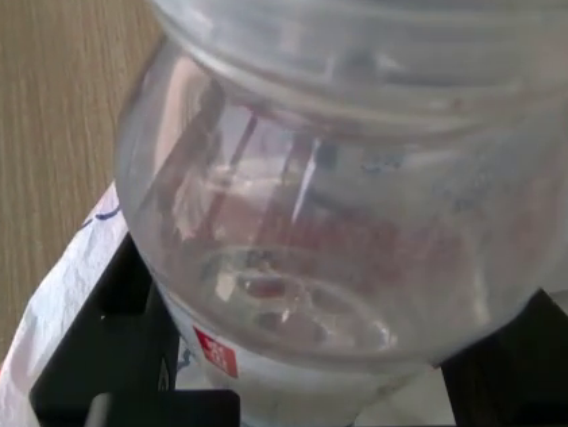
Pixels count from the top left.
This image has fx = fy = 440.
### Depth to the spot at (14, 22), please. Answer in cm. A rough figure will do. Digits only.
28

### how far away is the spot at (100, 35) from the camera in this shot
Answer in cm. A rough figure will do. Digits only.
28

### how far apart the spot at (101, 62) and the spot at (31, 122)
Answer in cm. A rough figure will do. Digits only.
6

### Need depth of the spot at (88, 126) from the camera. Answer in cm. A rough figure will do. Digits only.
25

### From the spot at (14, 22), how far is the spot at (46, 84)? Answer in cm. A rough figure will do. Digits only.
6

### Depth estimate for the spot at (46, 84), please. Answer in cm. A rough figure will do. Digits only.
26

